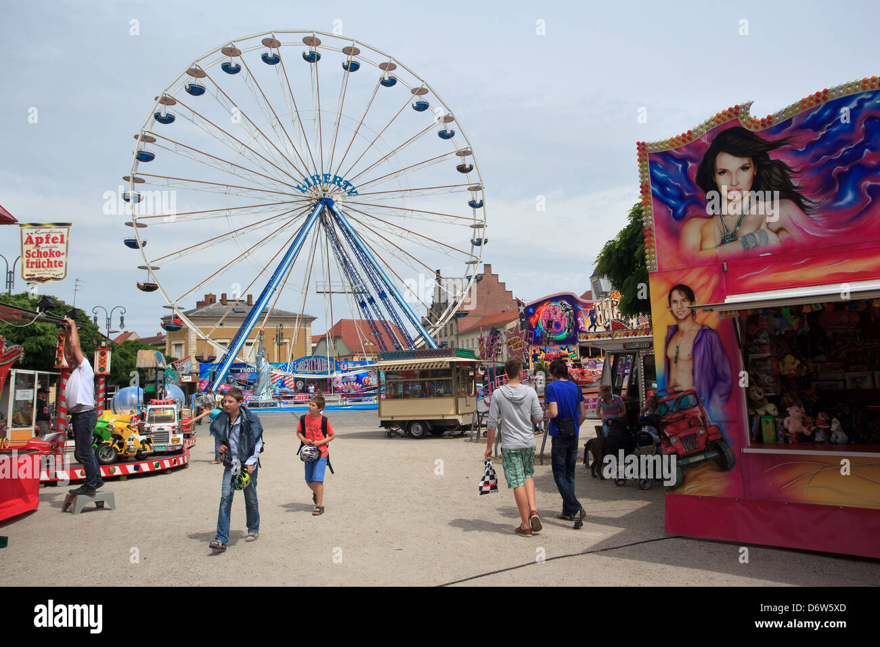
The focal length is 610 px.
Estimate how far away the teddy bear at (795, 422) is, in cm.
607.8
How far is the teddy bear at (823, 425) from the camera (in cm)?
602.7
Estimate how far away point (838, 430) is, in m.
5.941
